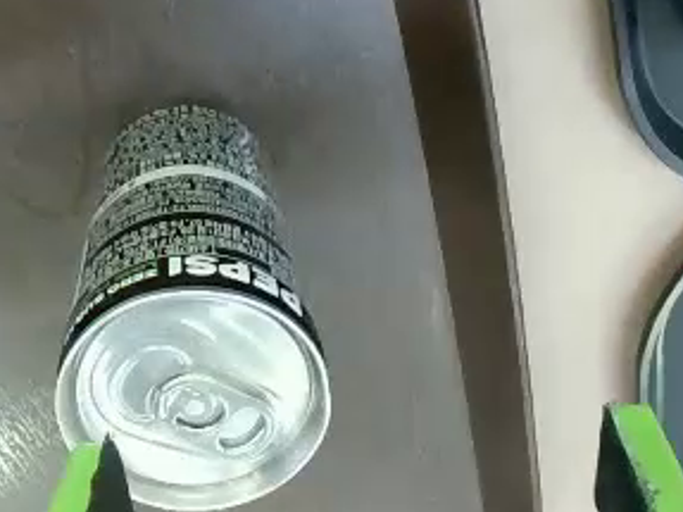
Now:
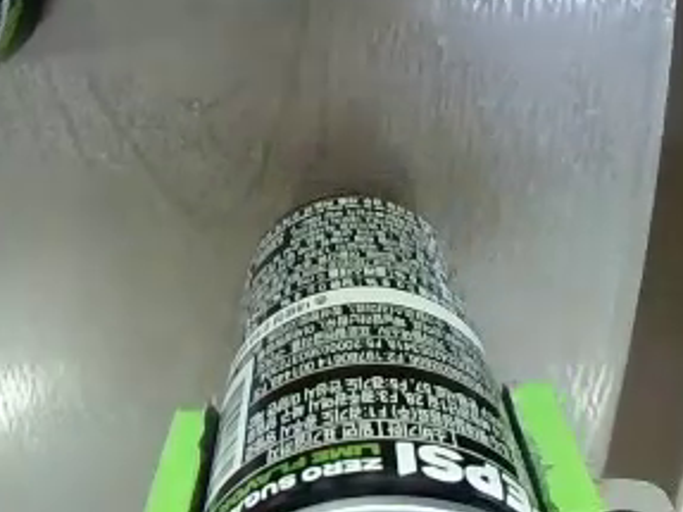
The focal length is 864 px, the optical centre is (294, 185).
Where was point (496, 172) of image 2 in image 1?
[273, 114]
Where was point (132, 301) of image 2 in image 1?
[19, 294]
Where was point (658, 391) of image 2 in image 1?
[474, 261]
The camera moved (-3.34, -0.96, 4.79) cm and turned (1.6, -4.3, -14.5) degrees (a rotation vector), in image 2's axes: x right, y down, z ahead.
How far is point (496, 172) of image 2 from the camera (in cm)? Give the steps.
Same point in image 1: (273, 114)
Lens distortion: small
Corrected for the turn = (273, 114) rotated by (-1.6, 4.3, 14.5) degrees = (353, 143)
Disparity in x = 353 - 496 = -143 px
Pixels from centre = 353 - 294 = 59 px
Depth = (focal length * move right - pixels from centre * move ahead) / disparity = (864 * (-3.34) - 59 * 4.79) / (-143) = (-2885.76 - 282.61) / (-143) = -3168.37 / (-143) = 22.2 cm
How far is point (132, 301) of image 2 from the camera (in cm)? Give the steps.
Same point in image 1: (19, 294)
Lens distortion: too large to triangulate
Depth by eye ~ 23.4 cm
